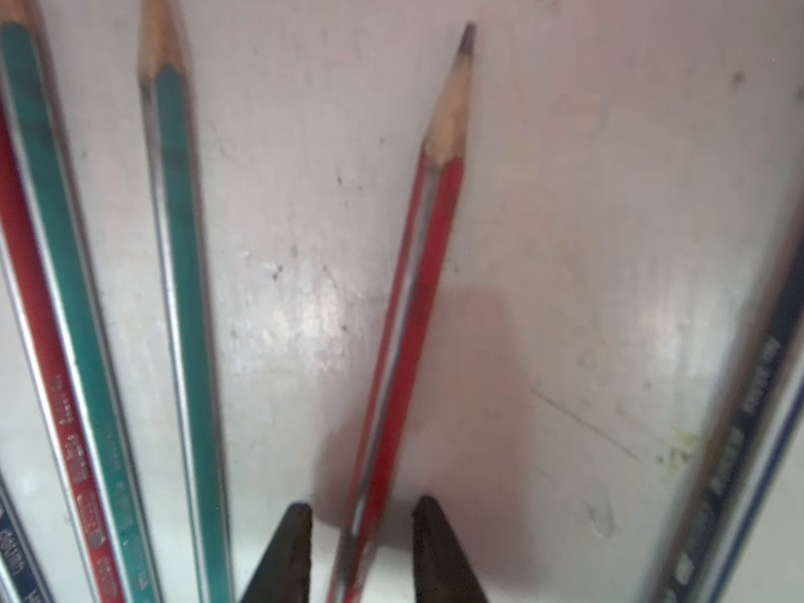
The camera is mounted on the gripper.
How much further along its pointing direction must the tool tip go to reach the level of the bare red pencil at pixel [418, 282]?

The approach-axis offset between the TCP and the bare red pencil at pixel [418, 282] is 0.8 centimeters.

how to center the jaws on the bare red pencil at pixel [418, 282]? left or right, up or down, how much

The horizontal and vertical correction to target the bare red pencil at pixel [418, 282] is 0.8 centimeters to the right and 4.7 centimeters up.

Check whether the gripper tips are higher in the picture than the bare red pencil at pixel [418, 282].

No.

